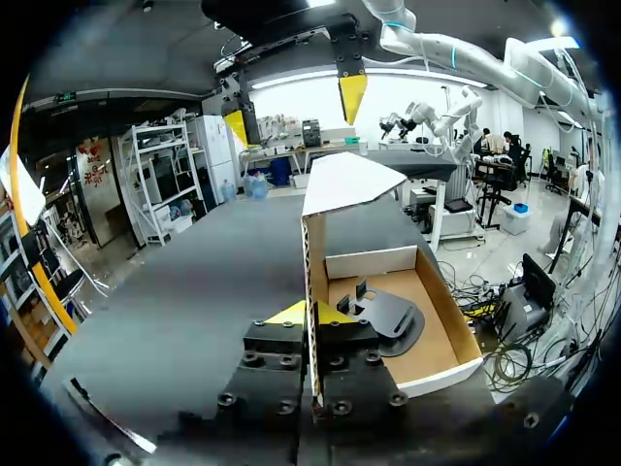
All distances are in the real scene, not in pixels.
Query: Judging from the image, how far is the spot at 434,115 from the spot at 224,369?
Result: The distance is about 159.7 cm.
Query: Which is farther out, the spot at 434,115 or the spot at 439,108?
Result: The spot at 439,108 sits farther back.
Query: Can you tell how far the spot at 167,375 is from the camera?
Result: I'd estimate 14.8 cm.
